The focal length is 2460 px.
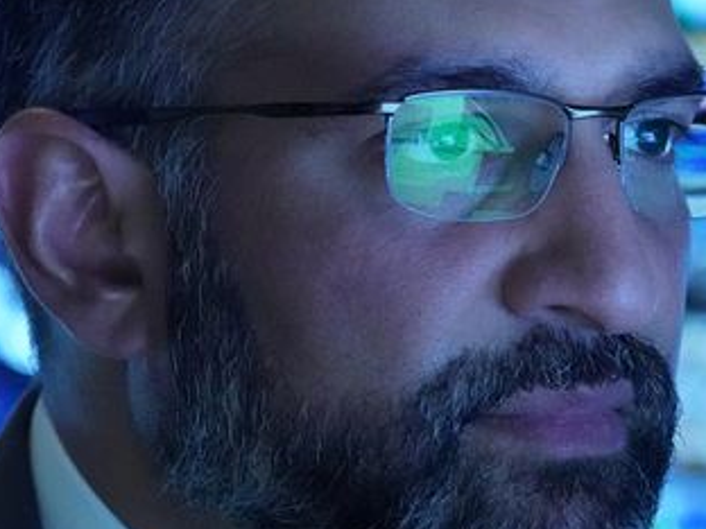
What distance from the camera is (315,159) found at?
115 cm

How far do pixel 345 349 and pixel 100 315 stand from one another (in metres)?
0.15

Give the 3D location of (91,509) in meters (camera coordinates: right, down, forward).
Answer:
(-0.13, 0.12, 1.21)

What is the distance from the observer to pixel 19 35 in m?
1.27

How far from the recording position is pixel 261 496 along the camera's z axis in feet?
3.77

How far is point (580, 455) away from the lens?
3.70ft

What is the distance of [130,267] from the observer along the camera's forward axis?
122cm

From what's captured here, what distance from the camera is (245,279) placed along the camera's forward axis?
3.83ft

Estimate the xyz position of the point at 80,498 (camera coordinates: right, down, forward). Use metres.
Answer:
(-0.13, 0.11, 1.21)

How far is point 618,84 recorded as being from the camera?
115 centimetres

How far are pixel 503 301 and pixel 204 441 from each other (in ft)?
0.53

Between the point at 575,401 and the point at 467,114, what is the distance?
5.5 inches

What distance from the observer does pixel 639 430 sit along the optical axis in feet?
3.75

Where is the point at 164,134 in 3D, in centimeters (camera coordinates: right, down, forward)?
(-9, -6, 119)

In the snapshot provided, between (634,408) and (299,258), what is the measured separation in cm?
17

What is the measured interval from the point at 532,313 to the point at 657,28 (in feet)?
0.55

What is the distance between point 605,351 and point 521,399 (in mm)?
44

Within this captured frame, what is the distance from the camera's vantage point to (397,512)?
112 cm
